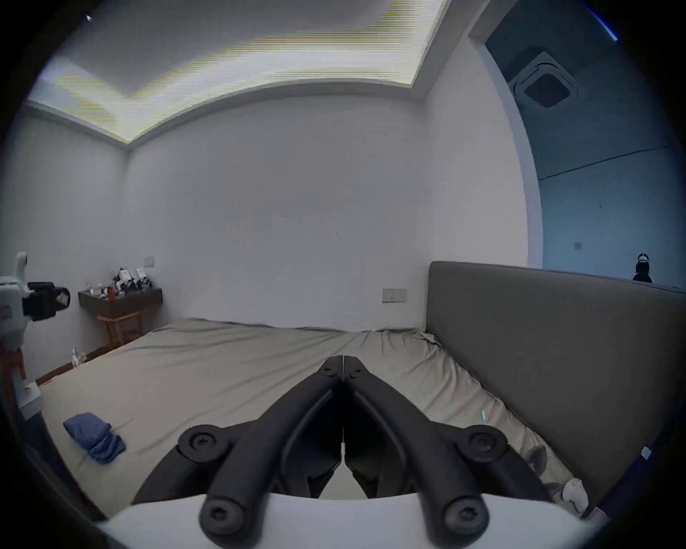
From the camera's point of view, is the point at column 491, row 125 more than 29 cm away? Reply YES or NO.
YES.
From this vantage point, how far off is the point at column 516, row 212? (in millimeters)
Around 588 mm.
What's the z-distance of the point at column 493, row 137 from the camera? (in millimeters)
Around 619 mm.
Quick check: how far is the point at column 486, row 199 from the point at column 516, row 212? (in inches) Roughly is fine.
Around 9 in.
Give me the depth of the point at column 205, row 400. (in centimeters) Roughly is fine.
Around 55 cm.
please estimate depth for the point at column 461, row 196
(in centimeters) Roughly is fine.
Around 99 cm.
